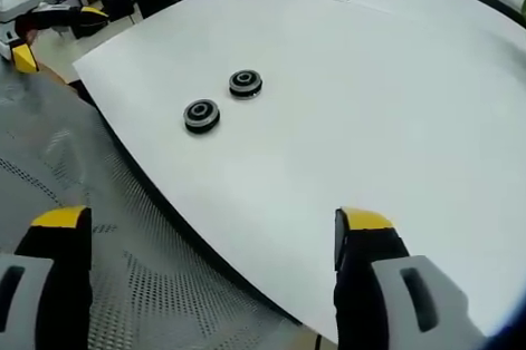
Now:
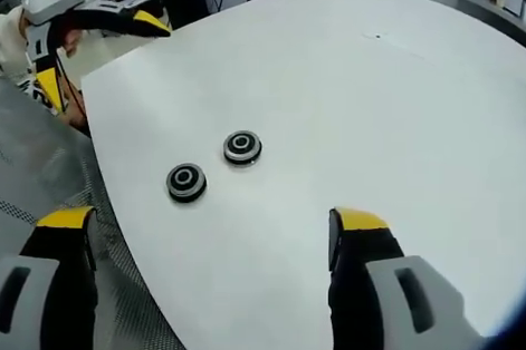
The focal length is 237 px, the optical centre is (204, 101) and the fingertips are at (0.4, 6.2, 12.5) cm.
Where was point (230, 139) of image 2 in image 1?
[234, 76]
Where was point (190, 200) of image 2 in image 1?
[206, 129]
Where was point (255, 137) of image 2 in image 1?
[255, 74]
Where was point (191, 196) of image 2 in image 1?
[207, 126]
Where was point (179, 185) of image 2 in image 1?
[195, 116]
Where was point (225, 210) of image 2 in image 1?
[236, 138]
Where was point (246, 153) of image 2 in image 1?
[249, 85]
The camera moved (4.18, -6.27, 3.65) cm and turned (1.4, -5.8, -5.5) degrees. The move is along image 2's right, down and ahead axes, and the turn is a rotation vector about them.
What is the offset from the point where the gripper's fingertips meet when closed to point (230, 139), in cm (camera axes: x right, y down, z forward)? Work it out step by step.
In image 1: (234, 76)
Lens distortion: small
Without the rotation = (234, 76) rotated by (-1.4, 5.8, 5.5) degrees = (261, 86)
Shift in y = 86 − 139 = -53 px
Pixels from centre = 86 − 101 = -15 px
Depth = (focal length × move down − pixels from centre × move ahead) ÷ shift = (237 × (-6.27) − (-15) × 3.65) ÷ (-53) = (-1485.99 − (-54.75)) ÷ (-53) = -1431.24 ÷ (-53) = 27.0 cm
Right of the camera = (x − centre x) × depth ÷ focal length = (230 − 204) × 27.0 ÷ 237 = 3.0 cm
Down from the camera = (y − centre y) × depth ÷ focal length = (139 − 101) × 27.0 ÷ 237 = 4.3 cm
From the fingertips = (right, down, depth) − fingertips = (3.0, 4.3, 27.0) − (0.4, 6.2, 12.5) = (2.6, -1.9, 14.5) cm
Between the fingers? no
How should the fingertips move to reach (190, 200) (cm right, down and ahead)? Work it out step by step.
In image 1: (206, 129)
Lens distortion: too large to triangulate
Depth by eye ≈ 23.2 cm
Right of the camera ≈ -1.5 cm
Down from the camera ≈ 10.3 cm
From the fingertips = (right, down, depth) − fingertips = (-1.5, 10.3, 23.2) − (0.4, 6.2, 12.5) = (-1.9, 4.1, 10.7) cm
Between the fingers? no
